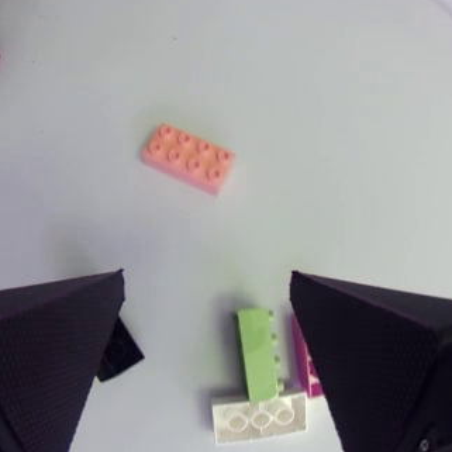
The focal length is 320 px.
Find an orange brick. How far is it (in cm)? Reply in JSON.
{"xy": [197, 162], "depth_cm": 22.9}
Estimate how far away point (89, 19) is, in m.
0.308
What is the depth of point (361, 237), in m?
0.239
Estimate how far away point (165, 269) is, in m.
0.223
